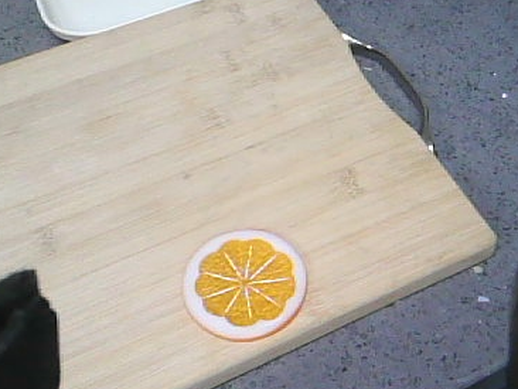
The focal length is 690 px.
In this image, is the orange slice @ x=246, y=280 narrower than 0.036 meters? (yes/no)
no

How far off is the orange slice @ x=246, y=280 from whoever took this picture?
Looking through the camera, the orange slice @ x=246, y=280 is about 32.7 centimeters away.

